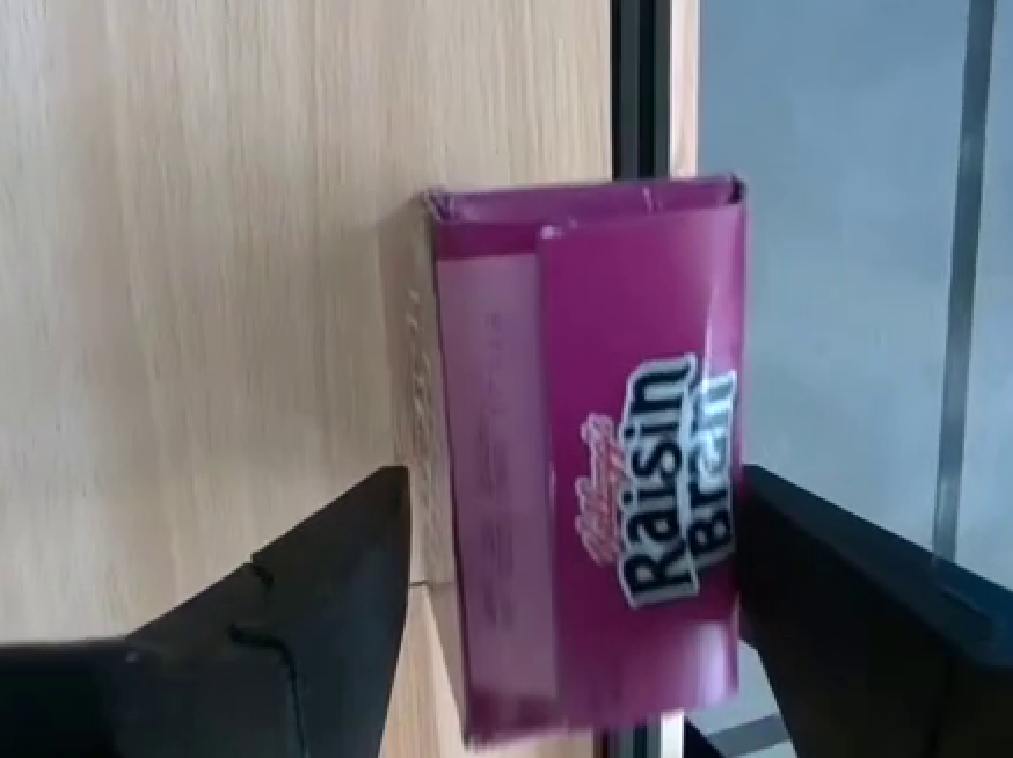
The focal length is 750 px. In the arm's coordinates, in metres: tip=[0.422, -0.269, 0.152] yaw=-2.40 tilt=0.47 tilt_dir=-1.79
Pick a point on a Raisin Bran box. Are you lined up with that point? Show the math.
Raisin Bran box: at (594, 453)
Spot straight below the gripper: (579, 498)
Error right in the image: about -0.010 m
Error up in the image: about 0.012 m
Image right, in the arm's axes = (cos(yaw), sin(yaw)) = (cos(-2.40), sin(-2.40)) = (-0.737, -0.675)
Image up, in the arm's axes = (-sin(yaw), cos(yaw)) = (0.675, -0.737)
Move = error right * image right + error up * image up = -0.010 * (-0.737, -0.675) + 0.012 * (0.675, -0.737) = (0.015, -0.002) m
Goal = tip + move = (0.422, -0.269) + (0.015, -0.002) = (0.437, -0.271) m
Length of the move = sqrt(0.015^2 + (-0.002)^2) = 0.015 m
Lined up (within 0.02 m)? 0.015 < 0.02, so yes
